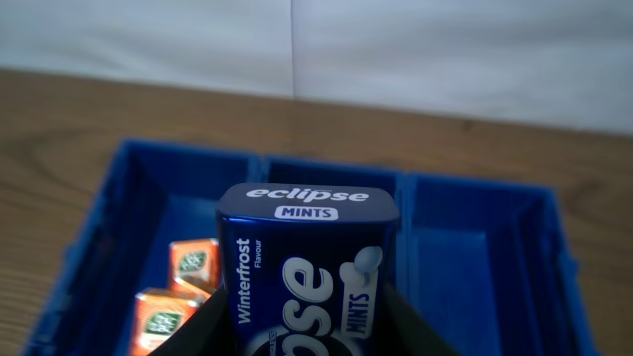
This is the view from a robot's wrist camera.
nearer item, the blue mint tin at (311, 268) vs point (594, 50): The blue mint tin at (311, 268).
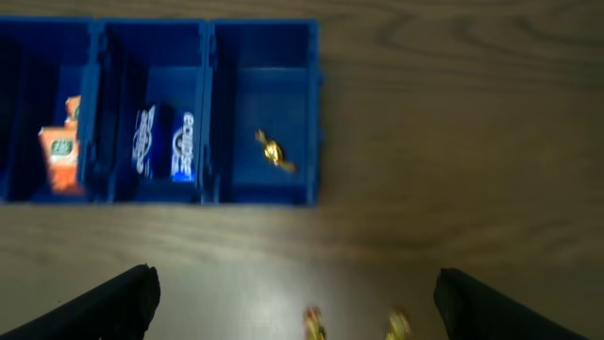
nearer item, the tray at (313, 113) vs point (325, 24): The tray at (313, 113).
